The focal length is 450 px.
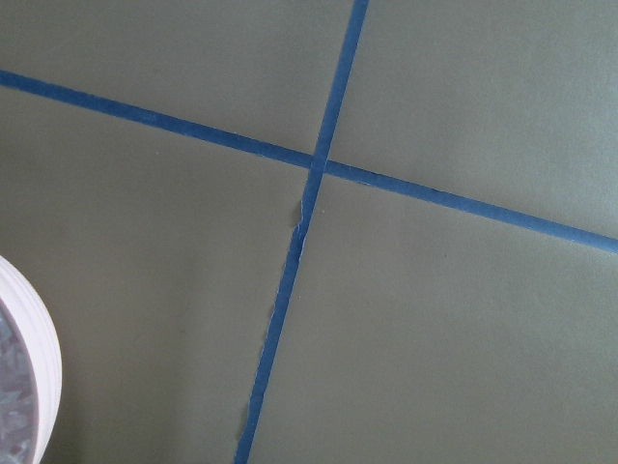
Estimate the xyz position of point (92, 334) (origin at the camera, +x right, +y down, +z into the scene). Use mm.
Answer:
(-151, 73, 310)

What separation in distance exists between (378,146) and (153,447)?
10.57 inches

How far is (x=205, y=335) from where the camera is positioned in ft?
1.041

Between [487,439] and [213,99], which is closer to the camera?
[213,99]

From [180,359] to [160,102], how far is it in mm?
179

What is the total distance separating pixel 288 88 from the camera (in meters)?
0.314

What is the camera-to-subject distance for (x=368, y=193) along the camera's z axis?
323mm

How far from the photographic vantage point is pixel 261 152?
1.030 feet

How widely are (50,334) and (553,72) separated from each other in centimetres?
37.9

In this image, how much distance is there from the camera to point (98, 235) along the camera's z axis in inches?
12.08

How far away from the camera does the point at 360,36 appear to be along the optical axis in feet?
1.038

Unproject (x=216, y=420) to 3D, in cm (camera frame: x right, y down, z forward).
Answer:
(-6.7, 13.6, 32.1)

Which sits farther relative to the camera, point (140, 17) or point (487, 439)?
point (487, 439)

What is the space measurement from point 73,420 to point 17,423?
0.059 metres

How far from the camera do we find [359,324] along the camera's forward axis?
1.074 ft

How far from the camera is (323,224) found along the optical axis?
32.1cm

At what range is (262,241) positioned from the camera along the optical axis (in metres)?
0.317

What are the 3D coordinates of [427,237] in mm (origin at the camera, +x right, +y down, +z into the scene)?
(86, 5, 329)

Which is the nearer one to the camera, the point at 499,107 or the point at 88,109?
the point at 88,109

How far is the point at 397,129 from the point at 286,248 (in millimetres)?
118

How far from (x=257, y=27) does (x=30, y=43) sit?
5.96 inches
